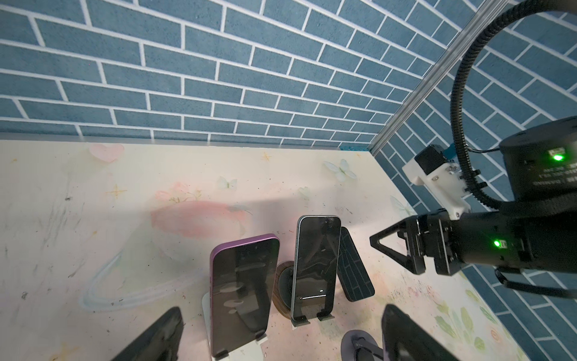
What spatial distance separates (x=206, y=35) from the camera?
1.143 ft

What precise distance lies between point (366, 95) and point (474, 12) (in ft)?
0.93

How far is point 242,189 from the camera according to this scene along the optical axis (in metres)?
0.44

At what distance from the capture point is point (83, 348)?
23.2 cm

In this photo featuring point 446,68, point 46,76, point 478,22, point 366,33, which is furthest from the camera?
point 446,68

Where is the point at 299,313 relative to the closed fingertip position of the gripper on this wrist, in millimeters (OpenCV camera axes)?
(26, 113, 199)

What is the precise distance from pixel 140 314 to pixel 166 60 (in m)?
0.38

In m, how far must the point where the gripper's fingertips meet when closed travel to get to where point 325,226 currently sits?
0.20

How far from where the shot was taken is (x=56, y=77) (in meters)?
0.32

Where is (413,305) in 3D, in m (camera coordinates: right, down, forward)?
(0.285, 0.226, 0.438)

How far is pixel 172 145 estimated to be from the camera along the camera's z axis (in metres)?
0.44

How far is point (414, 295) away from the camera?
0.46 m

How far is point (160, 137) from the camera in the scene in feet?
1.52

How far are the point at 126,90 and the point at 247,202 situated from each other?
29.3cm

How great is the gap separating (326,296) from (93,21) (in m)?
0.51

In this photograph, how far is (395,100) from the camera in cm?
63.8

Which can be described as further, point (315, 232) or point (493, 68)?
point (493, 68)

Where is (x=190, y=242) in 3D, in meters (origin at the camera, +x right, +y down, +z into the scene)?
(-0.154, 0.078, 0.342)

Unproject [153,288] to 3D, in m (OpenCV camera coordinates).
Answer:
(-0.183, 0.126, 0.288)

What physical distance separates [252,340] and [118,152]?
1.287 ft

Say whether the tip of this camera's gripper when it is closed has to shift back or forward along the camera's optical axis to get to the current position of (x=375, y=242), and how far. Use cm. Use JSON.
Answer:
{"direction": "forward", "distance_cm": 17.9}

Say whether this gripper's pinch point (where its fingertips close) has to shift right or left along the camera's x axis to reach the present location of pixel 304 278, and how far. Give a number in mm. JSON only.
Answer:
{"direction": "right", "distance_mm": 32}

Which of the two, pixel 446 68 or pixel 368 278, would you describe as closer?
pixel 368 278

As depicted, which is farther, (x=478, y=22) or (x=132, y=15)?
(x=478, y=22)

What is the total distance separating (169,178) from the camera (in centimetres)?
39.6

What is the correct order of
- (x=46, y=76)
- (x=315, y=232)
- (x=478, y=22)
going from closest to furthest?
(x=315, y=232), (x=46, y=76), (x=478, y=22)

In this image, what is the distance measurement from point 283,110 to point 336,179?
0.24 metres
